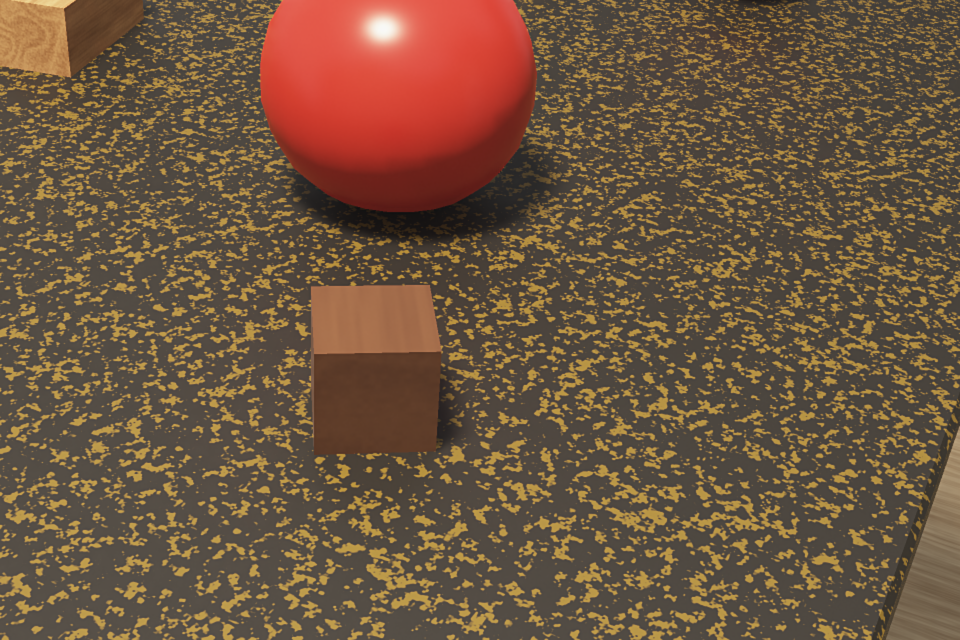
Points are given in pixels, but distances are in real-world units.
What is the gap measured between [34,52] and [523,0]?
0.206 meters

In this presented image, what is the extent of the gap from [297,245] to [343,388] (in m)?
0.102

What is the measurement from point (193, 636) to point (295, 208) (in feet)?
0.598

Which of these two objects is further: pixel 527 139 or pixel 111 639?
pixel 527 139

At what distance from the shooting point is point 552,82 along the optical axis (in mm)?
540

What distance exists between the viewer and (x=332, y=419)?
13.37 inches

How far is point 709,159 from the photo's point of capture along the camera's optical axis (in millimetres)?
493

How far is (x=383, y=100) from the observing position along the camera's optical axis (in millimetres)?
398

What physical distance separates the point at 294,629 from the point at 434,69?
0.170 m

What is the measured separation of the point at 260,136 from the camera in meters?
0.486

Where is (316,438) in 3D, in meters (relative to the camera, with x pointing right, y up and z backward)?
(-0.039, -0.028, -0.342)

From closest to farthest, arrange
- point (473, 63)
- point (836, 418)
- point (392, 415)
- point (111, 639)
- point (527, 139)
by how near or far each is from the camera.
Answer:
1. point (111, 639)
2. point (392, 415)
3. point (836, 418)
4. point (473, 63)
5. point (527, 139)

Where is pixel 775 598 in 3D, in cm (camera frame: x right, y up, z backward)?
(6.4, -6.1, -31.3)

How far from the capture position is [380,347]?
13.09 inches

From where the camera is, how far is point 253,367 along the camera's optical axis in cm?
37.3

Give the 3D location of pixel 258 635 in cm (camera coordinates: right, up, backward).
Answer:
(-4.5, -6.5, -29.4)

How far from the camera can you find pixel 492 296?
0.410 metres

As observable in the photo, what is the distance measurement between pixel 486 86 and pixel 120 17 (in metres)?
0.203

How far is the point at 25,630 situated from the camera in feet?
0.956

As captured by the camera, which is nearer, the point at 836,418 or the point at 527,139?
the point at 836,418

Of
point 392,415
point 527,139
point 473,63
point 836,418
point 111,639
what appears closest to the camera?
point 111,639

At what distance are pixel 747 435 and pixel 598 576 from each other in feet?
0.223
